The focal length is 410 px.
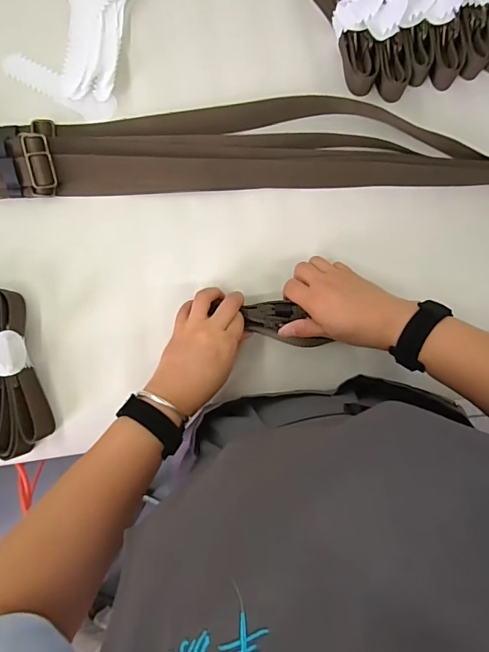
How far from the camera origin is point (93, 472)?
0.357 metres

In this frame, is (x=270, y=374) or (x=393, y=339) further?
(x=270, y=374)

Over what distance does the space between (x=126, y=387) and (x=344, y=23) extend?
534 millimetres

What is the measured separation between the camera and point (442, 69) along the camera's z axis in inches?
19.35

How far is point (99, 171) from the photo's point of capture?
1.728ft

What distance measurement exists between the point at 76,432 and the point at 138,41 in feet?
1.725

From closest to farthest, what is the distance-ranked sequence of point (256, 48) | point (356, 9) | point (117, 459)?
1. point (117, 459)
2. point (356, 9)
3. point (256, 48)

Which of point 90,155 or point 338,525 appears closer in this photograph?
point 338,525

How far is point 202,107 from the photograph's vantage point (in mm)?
534

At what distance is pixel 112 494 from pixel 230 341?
0.573 feet

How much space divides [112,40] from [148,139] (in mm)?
155

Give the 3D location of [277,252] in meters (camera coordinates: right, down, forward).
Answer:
(0.042, -0.094, 0.503)

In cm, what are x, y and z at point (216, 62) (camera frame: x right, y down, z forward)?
(-3.8, -36.5, 53.2)

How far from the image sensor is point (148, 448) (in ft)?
1.261

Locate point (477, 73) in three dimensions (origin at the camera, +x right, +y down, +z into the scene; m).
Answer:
(0.305, -0.332, 0.500)

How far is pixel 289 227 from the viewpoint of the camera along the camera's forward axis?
1.666ft

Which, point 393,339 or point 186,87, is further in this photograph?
point 186,87

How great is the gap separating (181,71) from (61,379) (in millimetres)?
439

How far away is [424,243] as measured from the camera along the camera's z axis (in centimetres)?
50.2

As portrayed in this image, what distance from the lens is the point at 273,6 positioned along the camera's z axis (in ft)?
1.746

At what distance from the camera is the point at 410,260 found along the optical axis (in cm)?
50.2

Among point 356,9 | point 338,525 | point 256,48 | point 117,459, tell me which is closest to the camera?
point 338,525

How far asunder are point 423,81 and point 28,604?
681mm
